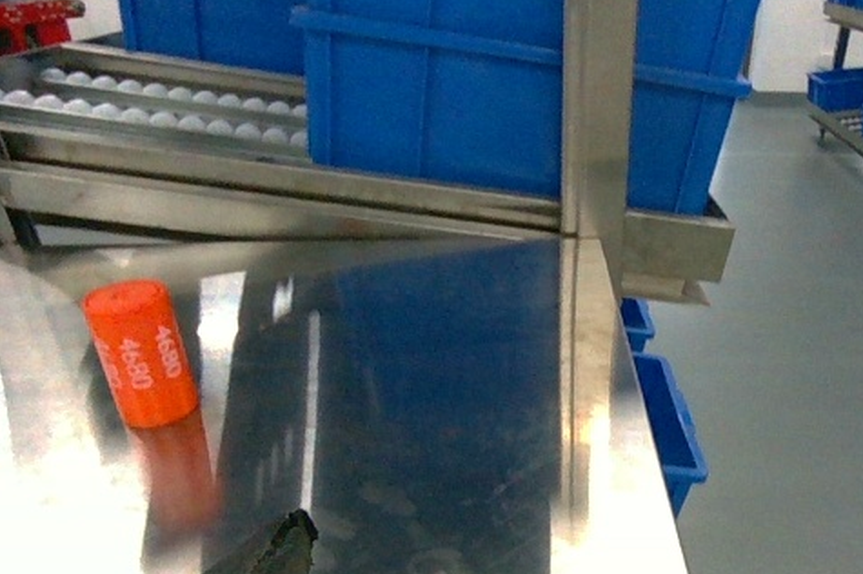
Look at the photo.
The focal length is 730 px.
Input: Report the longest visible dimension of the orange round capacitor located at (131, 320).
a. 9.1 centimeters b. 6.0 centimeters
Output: a. 9.1 centimeters
